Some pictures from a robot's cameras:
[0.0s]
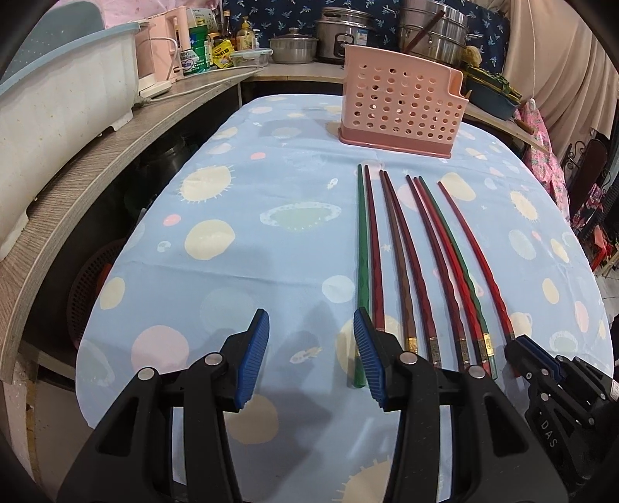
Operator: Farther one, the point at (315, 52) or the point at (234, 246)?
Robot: My answer is the point at (315, 52).
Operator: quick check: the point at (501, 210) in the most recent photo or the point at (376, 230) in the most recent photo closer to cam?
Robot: I'd say the point at (376, 230) in the most recent photo.
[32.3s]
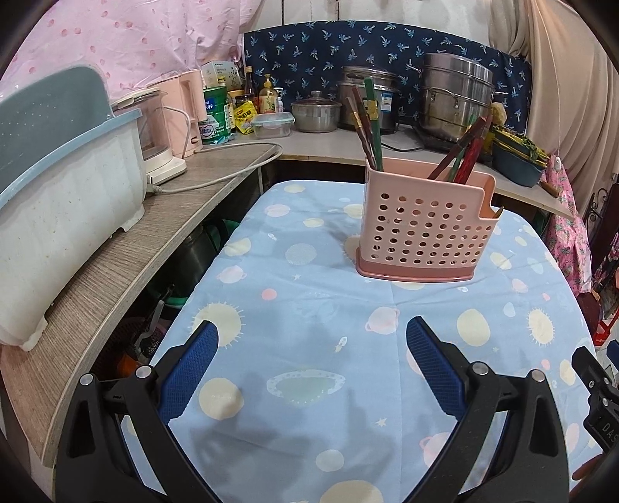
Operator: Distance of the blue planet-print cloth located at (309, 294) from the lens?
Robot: Roughly 29.3 cm from the viewpoint.
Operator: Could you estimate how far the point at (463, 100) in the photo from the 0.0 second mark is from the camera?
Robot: I'd estimate 23.9 cm.
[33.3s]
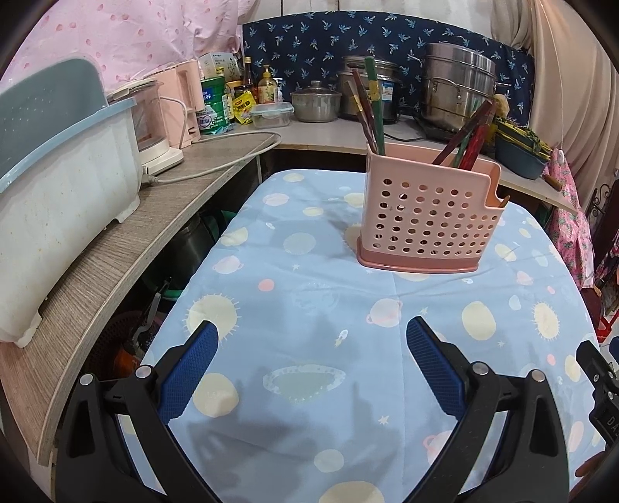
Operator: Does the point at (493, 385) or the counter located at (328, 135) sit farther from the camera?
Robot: The counter located at (328, 135) is farther.
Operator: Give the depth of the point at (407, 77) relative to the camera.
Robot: It's about 81.1 cm away.
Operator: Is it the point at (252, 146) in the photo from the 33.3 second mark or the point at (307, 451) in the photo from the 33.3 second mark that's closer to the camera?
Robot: That would be the point at (307, 451) in the photo from the 33.3 second mark.
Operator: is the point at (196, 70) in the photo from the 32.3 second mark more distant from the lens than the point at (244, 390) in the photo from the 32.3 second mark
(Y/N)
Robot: Y
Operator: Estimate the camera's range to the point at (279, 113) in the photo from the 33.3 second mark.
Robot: It's roughly 66.9 cm from the lens.
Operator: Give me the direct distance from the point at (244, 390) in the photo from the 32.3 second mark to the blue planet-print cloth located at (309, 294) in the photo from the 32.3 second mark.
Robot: Estimated: 14.1 cm.
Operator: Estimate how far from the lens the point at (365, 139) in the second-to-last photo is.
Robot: I'd estimate 24.6 cm.
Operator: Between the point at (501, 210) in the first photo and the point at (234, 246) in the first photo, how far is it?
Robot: 33.0 cm or so.
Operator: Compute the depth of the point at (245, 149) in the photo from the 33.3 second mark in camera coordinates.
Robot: 47.6 cm or so.
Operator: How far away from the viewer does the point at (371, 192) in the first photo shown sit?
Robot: Depth: 24.1 cm.
